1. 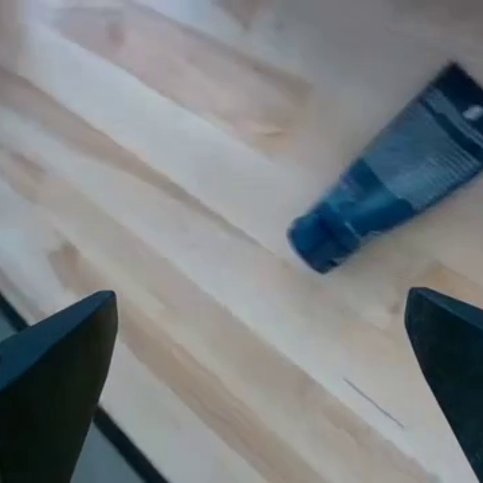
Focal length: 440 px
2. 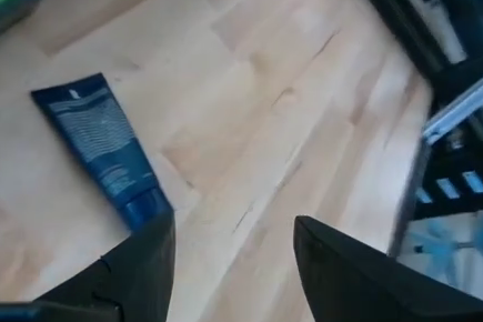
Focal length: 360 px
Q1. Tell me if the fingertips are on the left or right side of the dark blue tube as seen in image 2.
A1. right

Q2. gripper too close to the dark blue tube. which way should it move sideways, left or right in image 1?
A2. left

